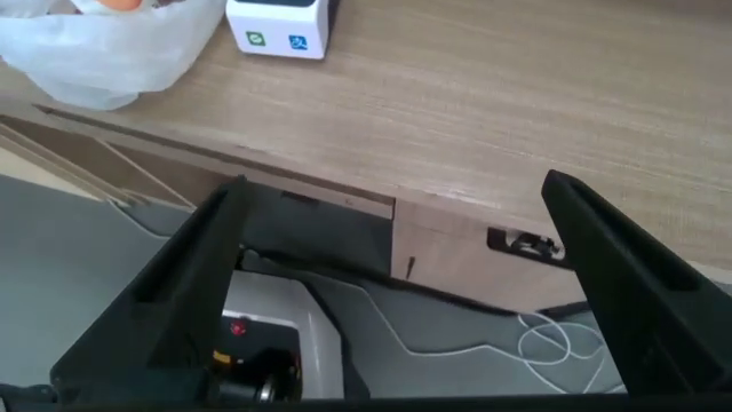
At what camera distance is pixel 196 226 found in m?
0.10

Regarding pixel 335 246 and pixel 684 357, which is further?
pixel 335 246

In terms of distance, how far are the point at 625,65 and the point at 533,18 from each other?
4.48 inches

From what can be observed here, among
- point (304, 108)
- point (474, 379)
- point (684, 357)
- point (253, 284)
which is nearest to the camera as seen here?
point (684, 357)

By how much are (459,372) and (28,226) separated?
132.7 cm

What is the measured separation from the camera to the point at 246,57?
41.2 cm

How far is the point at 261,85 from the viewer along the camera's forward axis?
40.0 cm

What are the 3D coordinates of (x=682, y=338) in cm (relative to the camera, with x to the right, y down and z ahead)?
(5.8, 2.5, 6.7)

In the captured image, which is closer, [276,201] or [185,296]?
[185,296]

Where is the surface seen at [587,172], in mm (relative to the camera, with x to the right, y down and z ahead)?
(222, -31, 367)

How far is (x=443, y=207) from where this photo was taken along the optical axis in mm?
374

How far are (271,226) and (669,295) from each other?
1050 mm

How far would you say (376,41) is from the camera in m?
0.42

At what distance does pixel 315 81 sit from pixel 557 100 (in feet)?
0.85

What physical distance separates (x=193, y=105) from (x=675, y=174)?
0.50 metres

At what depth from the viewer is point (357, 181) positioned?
0.38 m

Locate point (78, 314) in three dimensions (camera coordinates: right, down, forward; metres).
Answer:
(-0.785, 0.306, 1.012)

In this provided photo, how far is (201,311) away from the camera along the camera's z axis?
8.6 cm

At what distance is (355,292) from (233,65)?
773 millimetres

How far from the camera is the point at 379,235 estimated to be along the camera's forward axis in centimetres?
105.8

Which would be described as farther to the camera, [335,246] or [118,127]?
[335,246]

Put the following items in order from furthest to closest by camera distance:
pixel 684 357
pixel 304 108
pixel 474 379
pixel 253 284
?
pixel 474 379, pixel 253 284, pixel 304 108, pixel 684 357

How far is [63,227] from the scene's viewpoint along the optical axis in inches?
43.38
